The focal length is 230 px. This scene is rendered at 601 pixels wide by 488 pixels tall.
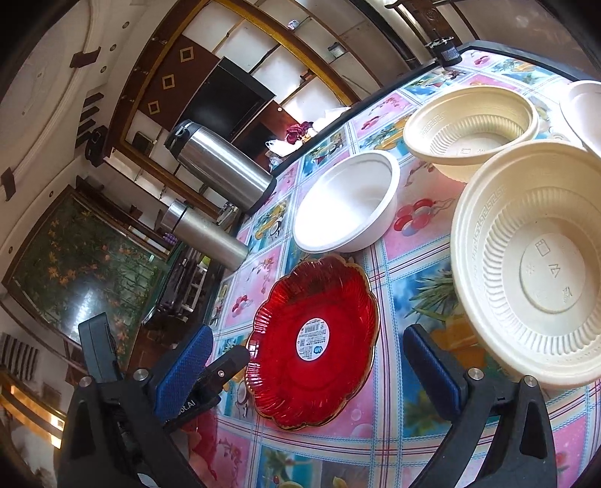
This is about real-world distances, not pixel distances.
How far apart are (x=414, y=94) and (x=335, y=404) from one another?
1.607 feet

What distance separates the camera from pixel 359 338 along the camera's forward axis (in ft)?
0.581

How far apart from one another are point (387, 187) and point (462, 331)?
16.2cm

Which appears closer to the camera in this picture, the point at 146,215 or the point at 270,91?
the point at 270,91

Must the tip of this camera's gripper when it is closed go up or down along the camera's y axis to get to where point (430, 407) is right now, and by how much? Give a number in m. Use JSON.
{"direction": "down", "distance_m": 0.057}

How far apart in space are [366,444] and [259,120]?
2.517 m

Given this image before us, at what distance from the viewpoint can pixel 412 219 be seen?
0.648ft

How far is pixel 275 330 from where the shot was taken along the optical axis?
24.7cm

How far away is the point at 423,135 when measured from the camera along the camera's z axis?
197mm

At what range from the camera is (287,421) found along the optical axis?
0.151 metres

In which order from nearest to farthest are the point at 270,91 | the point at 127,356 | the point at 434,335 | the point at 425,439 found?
1. the point at 425,439
2. the point at 434,335
3. the point at 270,91
4. the point at 127,356

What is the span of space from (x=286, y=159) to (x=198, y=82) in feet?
6.749

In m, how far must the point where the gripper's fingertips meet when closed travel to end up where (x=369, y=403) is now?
0.081

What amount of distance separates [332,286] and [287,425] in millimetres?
131

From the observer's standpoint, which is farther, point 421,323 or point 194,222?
point 194,222

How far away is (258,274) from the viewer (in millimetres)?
371

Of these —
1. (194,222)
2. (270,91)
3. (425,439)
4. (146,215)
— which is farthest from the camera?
(146,215)

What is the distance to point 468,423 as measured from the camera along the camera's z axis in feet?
0.135

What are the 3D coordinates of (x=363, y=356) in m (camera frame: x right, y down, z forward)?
(0.043, 0.074, 0.162)

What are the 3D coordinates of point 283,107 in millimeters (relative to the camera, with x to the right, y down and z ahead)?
(-231, -1522, 1959)

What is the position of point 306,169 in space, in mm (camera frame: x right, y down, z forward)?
(0, -194, 479)

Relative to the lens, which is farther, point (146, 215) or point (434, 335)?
point (146, 215)

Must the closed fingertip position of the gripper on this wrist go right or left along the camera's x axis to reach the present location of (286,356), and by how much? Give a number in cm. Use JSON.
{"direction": "left", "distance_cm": 2.2}

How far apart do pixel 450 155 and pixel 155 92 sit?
2.932 meters

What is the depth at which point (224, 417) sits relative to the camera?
241 millimetres

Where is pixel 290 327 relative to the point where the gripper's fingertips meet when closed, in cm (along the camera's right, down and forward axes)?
(-1.8, 3.8, 11.3)

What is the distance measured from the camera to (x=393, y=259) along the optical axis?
19.3 centimetres
